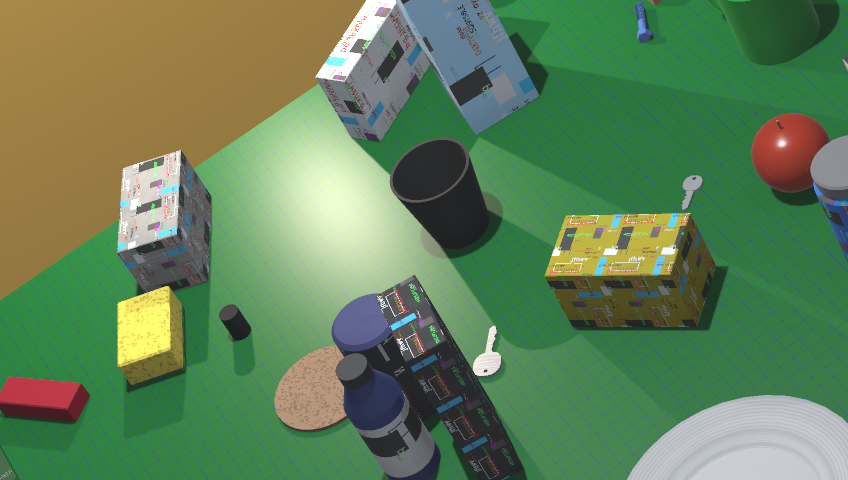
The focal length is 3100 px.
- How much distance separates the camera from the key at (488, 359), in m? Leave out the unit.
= 2.85
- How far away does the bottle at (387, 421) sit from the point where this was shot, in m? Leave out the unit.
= 2.72
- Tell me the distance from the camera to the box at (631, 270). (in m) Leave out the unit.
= 2.75
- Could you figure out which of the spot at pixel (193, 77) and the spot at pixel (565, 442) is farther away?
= spot at pixel (193, 77)
